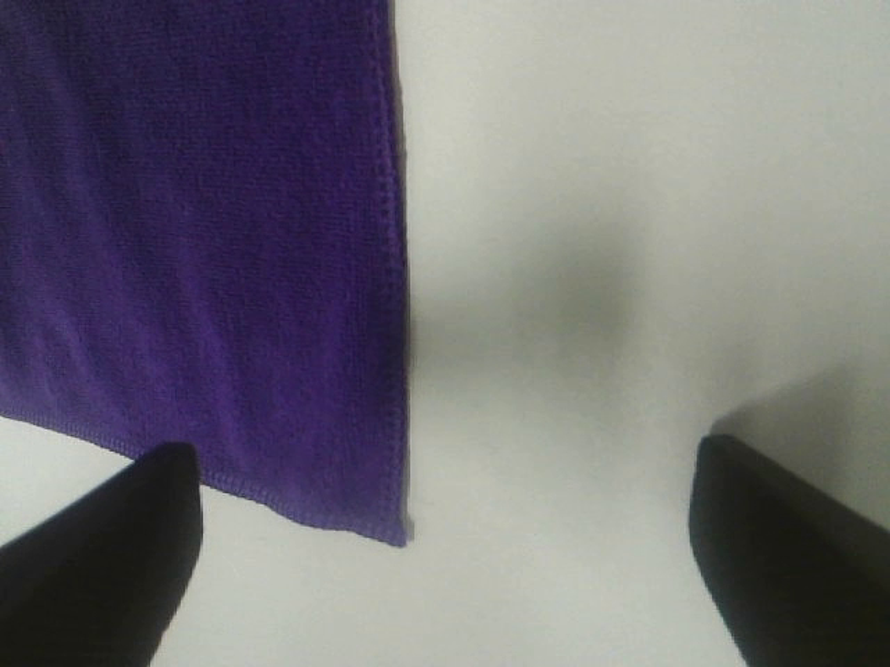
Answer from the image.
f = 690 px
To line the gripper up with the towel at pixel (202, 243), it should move five centimetres left and three centimetres up.
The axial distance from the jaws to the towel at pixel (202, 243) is five centimetres.
